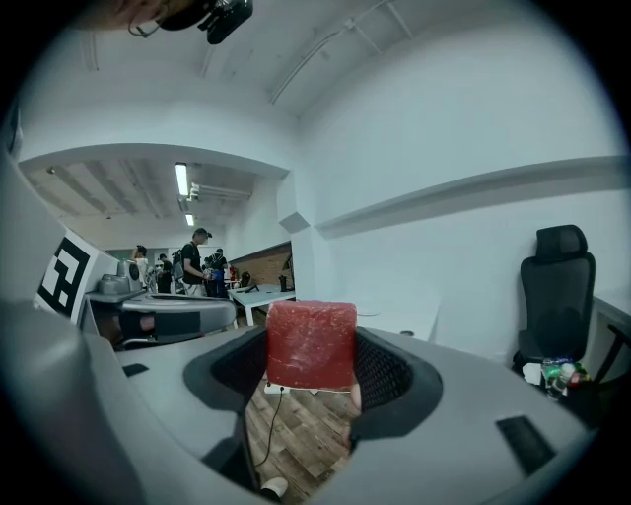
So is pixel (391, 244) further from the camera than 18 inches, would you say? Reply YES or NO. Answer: YES.
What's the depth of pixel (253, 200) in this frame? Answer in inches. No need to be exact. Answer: Roughly 115 inches.
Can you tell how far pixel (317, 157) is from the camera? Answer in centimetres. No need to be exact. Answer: Roughly 140 centimetres.
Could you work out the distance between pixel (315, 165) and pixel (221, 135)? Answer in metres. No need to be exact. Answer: Roughly 0.99 metres.
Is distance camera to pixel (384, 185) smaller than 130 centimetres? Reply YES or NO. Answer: YES.
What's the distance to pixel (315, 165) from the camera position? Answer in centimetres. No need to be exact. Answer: Roughly 145 centimetres.
